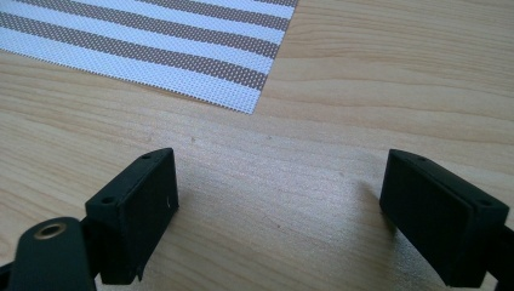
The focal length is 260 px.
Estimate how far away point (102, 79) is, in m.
0.133
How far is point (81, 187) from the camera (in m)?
0.105
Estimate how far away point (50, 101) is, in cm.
12.6
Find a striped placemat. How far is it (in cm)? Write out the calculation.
Location: (192, 47)
Edge pixels: (29, 56), (274, 56)
Size in the image = 274 − 29 = 245 px
Real size ≈ 13.1 cm
Depth = focal length × real size / size in the image = 260 × 13.1 / 245 = 13.9 cm
